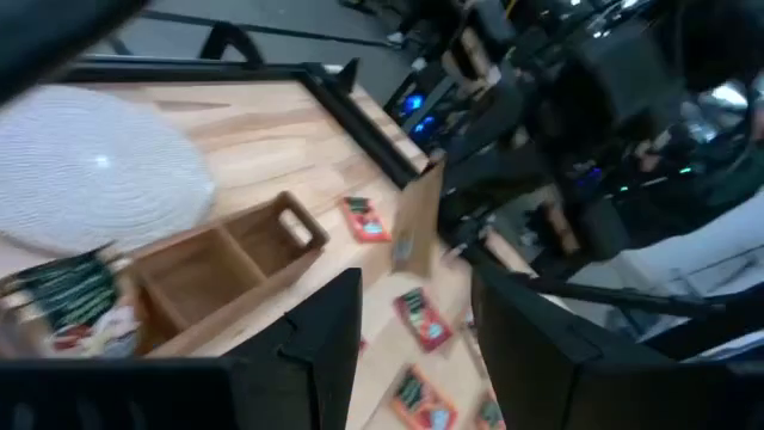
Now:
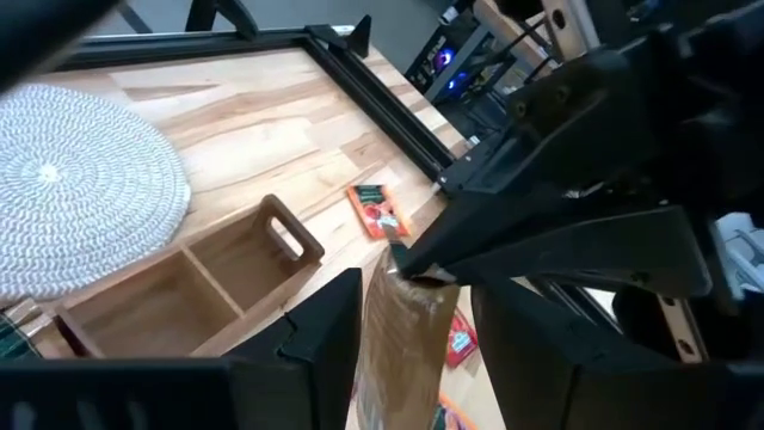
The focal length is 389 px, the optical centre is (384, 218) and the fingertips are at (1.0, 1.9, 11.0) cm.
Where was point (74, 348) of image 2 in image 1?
[143, 289]
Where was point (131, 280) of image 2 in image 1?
[179, 245]
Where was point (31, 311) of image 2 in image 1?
[117, 253]
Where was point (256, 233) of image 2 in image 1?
[269, 225]
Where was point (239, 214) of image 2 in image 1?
[260, 204]
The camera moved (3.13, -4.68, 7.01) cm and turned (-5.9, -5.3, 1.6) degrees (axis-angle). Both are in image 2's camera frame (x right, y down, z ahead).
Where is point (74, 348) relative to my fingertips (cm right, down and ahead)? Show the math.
In image 1: (143, 289)
Lens distortion: small
Corrected for the turn = (143, 289) rotated by (5.9, 5.3, -1.6) degrees = (194, 251)
Shift in x = 194 − 74 = 120 px
Pixels from centre = 194 − 384 = -190 px
Depth = (focal length × move right − pixels from centre × move ahead) / shift = (389 × 3.13 − (-190) × 7.01) / 120 = (1217.57 − (-1331.9)) / 120 = 2549.47 / 120 = 21.2 cm
Right of the camera ≈ -17.2 cm
Down from the camera ≈ 7.2 cm
Offset = (right, down, depth) − fingertips = (-17.2, 7.2, 21.2) − (1.0, 1.9, 11.0) = (-18.2, 5.3, 10.2) cm
Between the fingers? no
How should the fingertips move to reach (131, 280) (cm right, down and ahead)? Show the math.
In image 1: (179, 245)
Lens distortion: small
Corrected for the turn = (179, 245) rotated by (5.9, 5.3, -1.6) degrees = (224, 210)
Shift in x = 224 − 131 = 93 px
Pixels from centre = 224 − 384 = -160 px
Depth = (focal length × move right − pixels from centre × move ahead) / shift = (389 × 3.13 − (-160) × 7.01) / 93 = (1217.57 − (-1121.6)) / 93 = 2339.17 / 93 = 25.2 cm
Right of the camera ≈ -16.6 cm
Down from the camera ≈ 4.0 cm
Offset = (right, down, depth) − fingertips = (-16.6, 4.0, 25.2) − (1.0, 1.9, 11.0) = (-17.6, 2.1, 14.2) cm
Between the fingers? no
